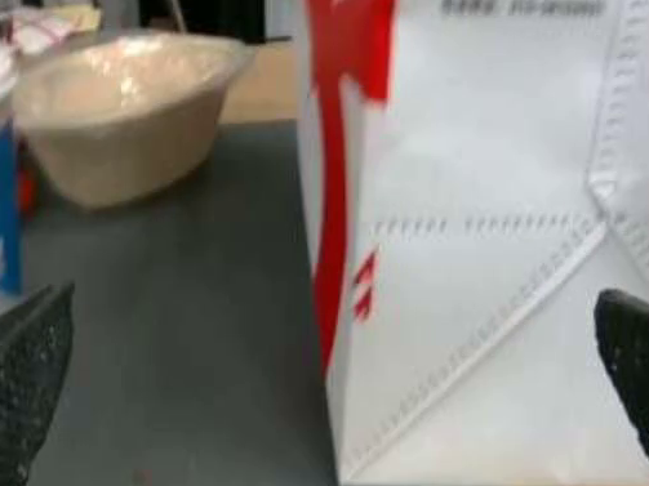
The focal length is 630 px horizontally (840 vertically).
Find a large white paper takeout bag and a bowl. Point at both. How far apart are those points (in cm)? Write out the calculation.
Large white paper takeout bag: at (596, 32), depth ≈ 18.5 cm
Bowl: at (145, 123), depth ≈ 43.7 cm
Gap across the image ≈ 19.0 cm
Depth gap = 43.7 - 18.5 = 25.2 cm
Total distance = √(gap across the image² + depth gap²) = √(19.0² + 25.2²) = 31.6 cm
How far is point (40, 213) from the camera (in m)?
0.480
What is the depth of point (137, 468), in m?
0.288
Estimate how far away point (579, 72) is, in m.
0.190
